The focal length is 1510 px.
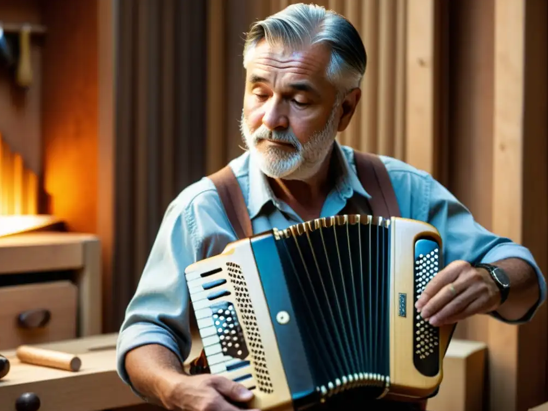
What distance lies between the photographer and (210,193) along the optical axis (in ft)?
10.9

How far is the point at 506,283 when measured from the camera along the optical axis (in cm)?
312

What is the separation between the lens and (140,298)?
3.13 meters

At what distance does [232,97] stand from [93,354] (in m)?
1.47

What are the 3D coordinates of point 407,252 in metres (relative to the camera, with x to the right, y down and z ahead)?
(0.26, 0.09, 2.88)

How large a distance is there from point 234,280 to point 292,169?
62cm

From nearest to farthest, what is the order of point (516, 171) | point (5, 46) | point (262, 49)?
point (262, 49) → point (516, 171) → point (5, 46)

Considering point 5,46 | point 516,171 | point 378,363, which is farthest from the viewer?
point 5,46

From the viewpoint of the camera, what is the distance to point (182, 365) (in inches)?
118

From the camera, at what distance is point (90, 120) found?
16.4 ft

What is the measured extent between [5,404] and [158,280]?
0.63 meters

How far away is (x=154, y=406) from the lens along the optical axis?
4.63 metres

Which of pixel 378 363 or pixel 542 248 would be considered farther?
pixel 542 248

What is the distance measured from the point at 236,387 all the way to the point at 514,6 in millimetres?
2029

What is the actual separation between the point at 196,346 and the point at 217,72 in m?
1.24

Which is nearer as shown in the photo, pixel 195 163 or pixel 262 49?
pixel 262 49

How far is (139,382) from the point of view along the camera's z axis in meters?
2.89

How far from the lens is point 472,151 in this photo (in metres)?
4.57

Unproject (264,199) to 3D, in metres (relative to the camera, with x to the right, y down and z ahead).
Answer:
(-0.02, -0.01, 3.36)

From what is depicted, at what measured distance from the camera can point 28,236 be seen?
4776 mm

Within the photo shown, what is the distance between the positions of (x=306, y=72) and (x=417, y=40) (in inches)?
51.0

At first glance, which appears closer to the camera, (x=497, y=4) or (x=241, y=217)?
(x=241, y=217)

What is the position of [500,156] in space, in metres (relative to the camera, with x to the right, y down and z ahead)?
(0.65, -0.14, 4.31)
